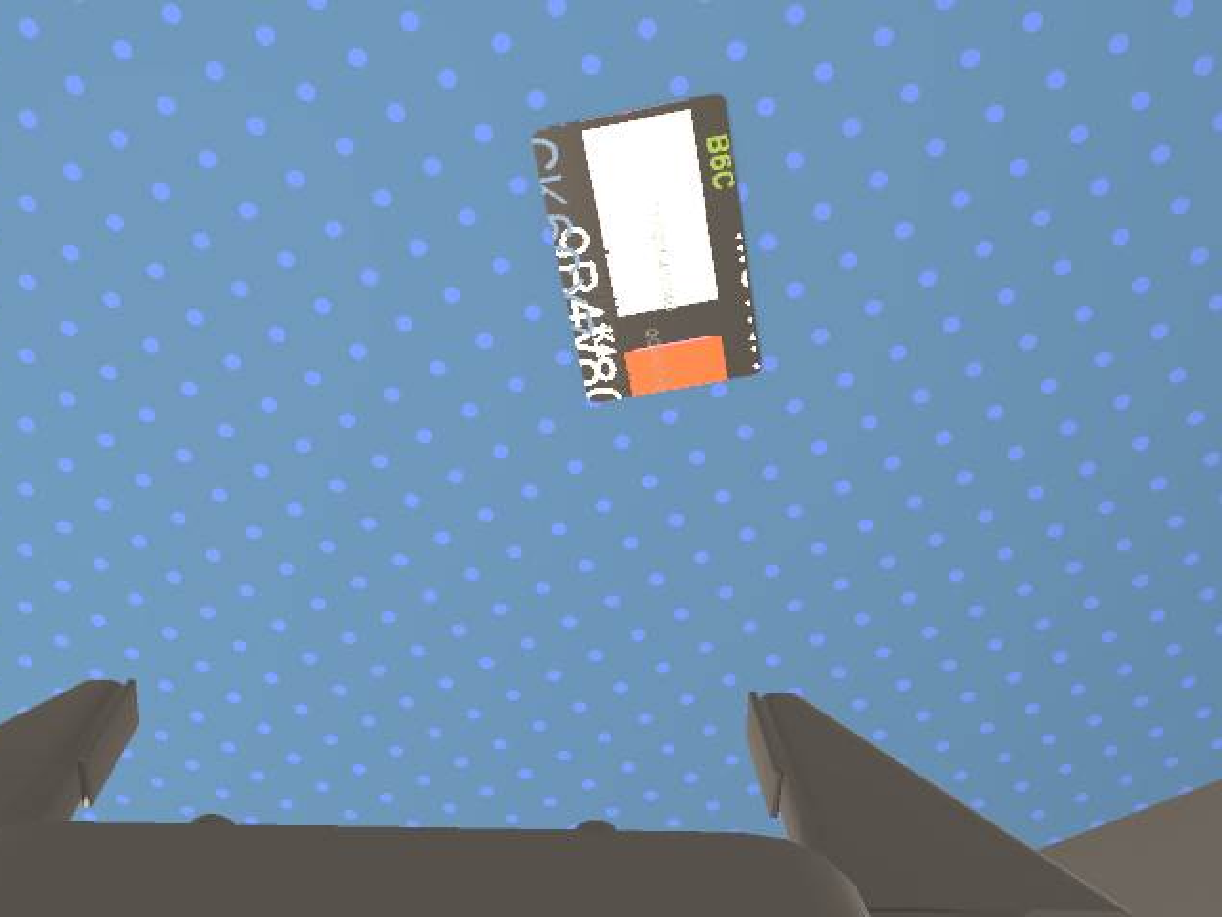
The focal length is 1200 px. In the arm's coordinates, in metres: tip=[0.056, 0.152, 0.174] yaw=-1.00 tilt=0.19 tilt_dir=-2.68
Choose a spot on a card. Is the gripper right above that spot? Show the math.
Card: pixel (652, 247)
Spot straight below the gripper: (514, 202)
Error right in the picture ≈ 0.040 m
Error up in the picture ≈ -0.012 m
Picture right, in the arm's axes = (cos(yaw), sin(yaw)) = (cos(-1.00), sin(-1.00)) = (0.540, -0.841)
Picture up, in the arm's axes = (-sin(yaw), cos(yaw)) = (0.841, 0.540)
Move = error right × picture right + error up × picture up = 0.040 × (0.540, -0.841) + (-0.012) × (0.841, 0.540) = (0.012, -0.040) m
Goal = tip + move = (0.056, 0.152) + (0.012, -0.040) = (0.068, 0.112) m
Length of the move = √(0.012² + (-0.040)²) = 0.042 m
Lined up (within 0.02 m)? 0.042 ≥ 0.02, so no
